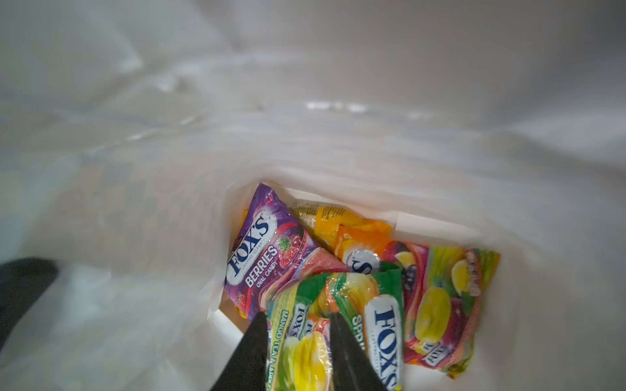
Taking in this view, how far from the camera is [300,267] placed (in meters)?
0.237

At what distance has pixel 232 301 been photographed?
27.2cm

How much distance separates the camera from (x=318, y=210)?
26.4 cm

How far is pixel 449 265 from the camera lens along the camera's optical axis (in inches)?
8.62

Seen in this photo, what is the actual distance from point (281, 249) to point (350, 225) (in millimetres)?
82

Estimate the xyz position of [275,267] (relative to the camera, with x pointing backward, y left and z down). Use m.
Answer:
(-0.242, 0.027, 0.072)

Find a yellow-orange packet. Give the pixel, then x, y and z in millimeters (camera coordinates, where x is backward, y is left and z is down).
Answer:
[335,216], at (-256, -42, 21)

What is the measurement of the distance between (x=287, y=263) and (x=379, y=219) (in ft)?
0.383

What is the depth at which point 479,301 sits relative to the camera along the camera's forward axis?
21.8cm

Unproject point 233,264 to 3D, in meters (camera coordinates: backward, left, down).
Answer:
(-0.263, 0.079, 0.075)

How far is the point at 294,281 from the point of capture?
234 mm

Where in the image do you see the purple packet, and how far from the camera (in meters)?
(267, 257), 0.246 meters

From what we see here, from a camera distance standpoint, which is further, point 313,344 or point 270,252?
point 270,252

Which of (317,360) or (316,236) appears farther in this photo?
(316,236)

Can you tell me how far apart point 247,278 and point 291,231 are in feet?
0.235

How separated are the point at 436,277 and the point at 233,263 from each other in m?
0.220

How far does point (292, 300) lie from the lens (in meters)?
0.206

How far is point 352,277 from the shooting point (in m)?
0.209

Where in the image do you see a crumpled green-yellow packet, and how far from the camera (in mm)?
(305,355), 190 mm

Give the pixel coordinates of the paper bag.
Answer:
[338,142]

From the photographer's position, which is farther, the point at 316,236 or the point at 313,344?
the point at 316,236
